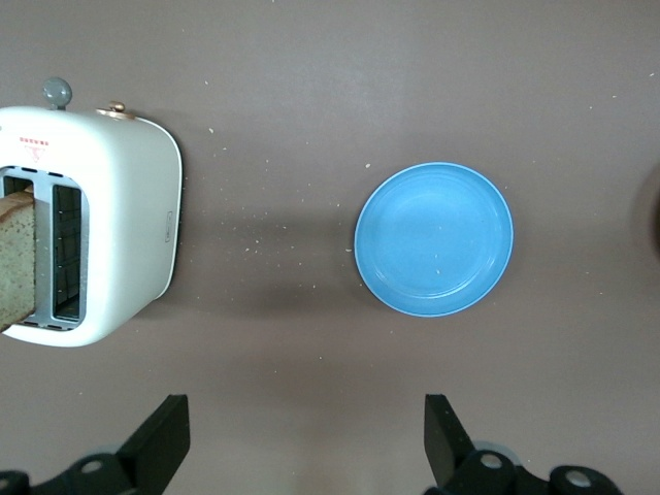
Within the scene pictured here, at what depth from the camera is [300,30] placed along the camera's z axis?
17.99 inches

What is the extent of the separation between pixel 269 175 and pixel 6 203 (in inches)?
10.34

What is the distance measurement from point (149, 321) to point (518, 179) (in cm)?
52.6

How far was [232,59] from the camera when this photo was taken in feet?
1.525

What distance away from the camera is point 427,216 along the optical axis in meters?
0.508

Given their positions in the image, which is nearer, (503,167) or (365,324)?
(503,167)

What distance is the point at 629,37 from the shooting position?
459mm

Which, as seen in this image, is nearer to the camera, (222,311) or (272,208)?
(272,208)

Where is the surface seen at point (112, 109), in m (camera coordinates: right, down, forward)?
(-0.243, -0.156, 0.436)

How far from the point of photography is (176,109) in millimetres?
479

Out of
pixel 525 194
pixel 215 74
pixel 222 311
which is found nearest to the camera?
pixel 215 74

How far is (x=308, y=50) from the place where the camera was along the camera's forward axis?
0.462 m

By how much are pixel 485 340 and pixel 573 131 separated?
0.294 m

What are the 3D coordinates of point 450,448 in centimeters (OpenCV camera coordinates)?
(3.4, 5.7, 11.5)

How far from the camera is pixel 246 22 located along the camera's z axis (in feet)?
1.491

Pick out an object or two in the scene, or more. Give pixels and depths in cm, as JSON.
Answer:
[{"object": "toaster", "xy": [113, 228], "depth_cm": 35.8}, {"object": "blue plate", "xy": [434, 240], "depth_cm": 51.7}]

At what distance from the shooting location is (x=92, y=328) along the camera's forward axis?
37.7cm

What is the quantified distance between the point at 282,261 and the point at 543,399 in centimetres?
43.3
